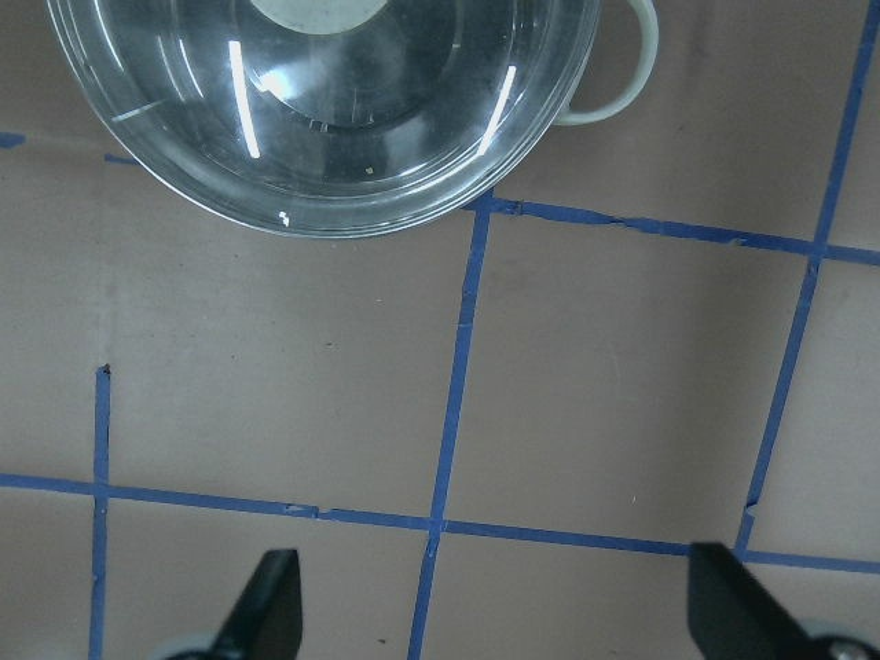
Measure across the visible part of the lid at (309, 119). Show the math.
Real span ≈ 23.0 cm
Edges: (99, 119), (601, 119)
Span in pixels = 601 − 99 = 502 px
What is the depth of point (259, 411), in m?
0.453
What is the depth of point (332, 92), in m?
0.383
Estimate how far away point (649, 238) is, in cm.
43.7
